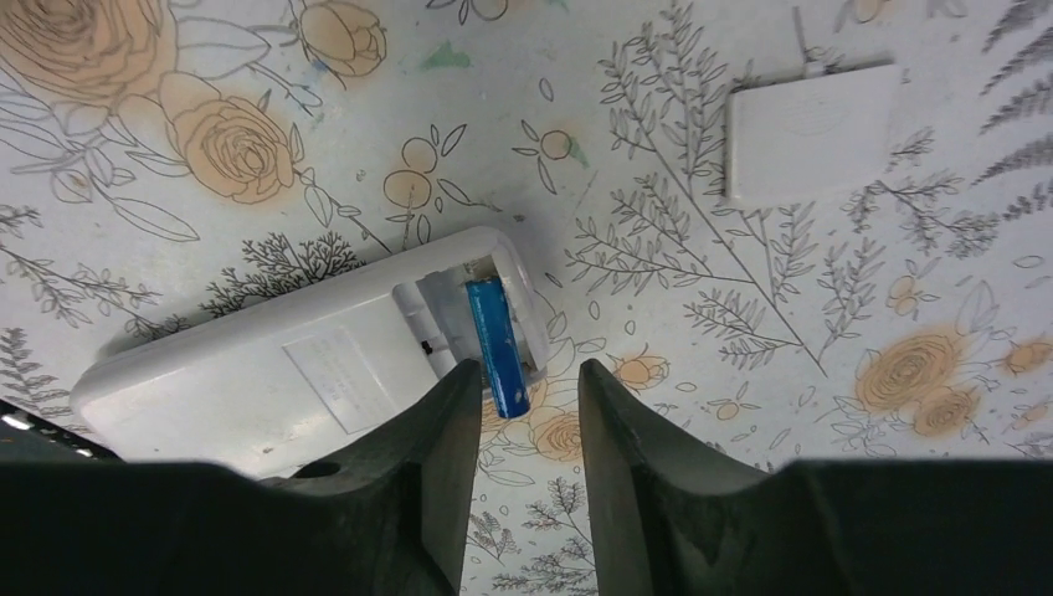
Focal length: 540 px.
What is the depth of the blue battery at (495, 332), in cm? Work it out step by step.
True size ≈ 4.1 cm
Edge pixels: (483, 281), (515, 416)
Size in pixels = √((515 - 483)² + (416 - 281)²) = 139 px
Depth = focal length · true size / size in pixels = 540 · 4.1 / 139 = 15.9 cm
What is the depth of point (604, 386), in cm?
11.7
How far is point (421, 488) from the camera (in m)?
0.073
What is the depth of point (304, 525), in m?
0.045
